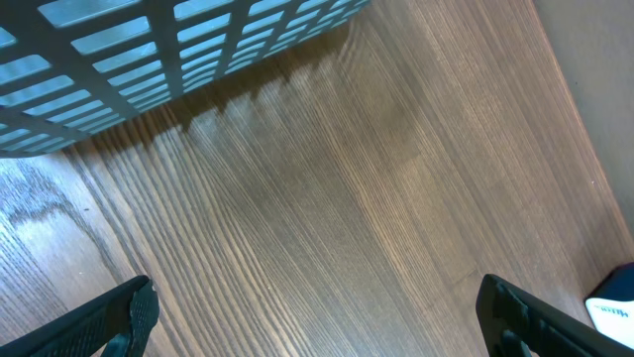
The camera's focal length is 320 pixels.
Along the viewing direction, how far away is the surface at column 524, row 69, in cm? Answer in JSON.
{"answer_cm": 44.3}
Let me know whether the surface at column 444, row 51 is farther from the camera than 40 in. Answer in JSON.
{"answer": false}
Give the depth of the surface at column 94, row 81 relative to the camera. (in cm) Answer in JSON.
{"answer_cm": 15.5}
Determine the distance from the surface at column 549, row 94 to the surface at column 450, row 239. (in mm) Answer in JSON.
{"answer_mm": 267}
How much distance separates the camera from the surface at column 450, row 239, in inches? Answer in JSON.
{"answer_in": 15.4}
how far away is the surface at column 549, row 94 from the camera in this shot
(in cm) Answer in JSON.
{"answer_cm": 45.6}
